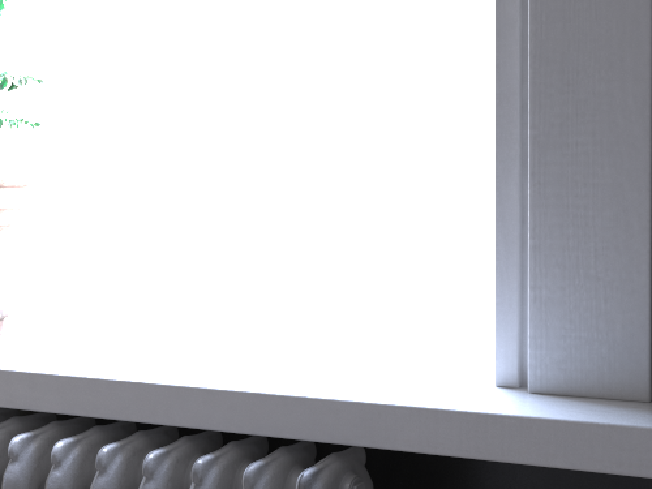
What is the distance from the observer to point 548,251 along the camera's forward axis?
66.5 inches

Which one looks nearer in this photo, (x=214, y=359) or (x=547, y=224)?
(x=547, y=224)

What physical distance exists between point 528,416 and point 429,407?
0.47 ft

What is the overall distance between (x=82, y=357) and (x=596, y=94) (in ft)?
3.33

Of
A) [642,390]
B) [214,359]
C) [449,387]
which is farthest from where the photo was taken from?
[214,359]

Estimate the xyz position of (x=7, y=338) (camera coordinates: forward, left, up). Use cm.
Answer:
(233, 64, -19)

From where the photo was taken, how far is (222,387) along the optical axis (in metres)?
1.77

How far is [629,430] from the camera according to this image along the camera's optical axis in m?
1.49

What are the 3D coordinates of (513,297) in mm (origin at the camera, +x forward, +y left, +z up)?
(1747, -283, -81)

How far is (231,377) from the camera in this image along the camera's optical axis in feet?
6.12

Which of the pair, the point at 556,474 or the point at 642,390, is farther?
the point at 556,474

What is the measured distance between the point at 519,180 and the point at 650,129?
8.4 inches

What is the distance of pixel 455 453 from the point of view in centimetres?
160

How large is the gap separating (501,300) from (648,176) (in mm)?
293

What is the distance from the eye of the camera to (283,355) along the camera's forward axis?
209 cm

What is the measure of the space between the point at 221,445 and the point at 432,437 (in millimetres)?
449

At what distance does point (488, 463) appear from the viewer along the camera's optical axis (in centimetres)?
190

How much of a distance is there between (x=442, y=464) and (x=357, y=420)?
0.32m

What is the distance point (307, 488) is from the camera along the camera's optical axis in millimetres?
1632

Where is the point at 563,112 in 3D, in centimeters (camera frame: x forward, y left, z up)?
(167, -34, 19)

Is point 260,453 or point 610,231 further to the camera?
point 260,453

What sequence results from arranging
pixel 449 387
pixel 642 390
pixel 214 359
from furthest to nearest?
pixel 214 359, pixel 449 387, pixel 642 390

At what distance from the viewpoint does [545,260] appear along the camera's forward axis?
169 centimetres
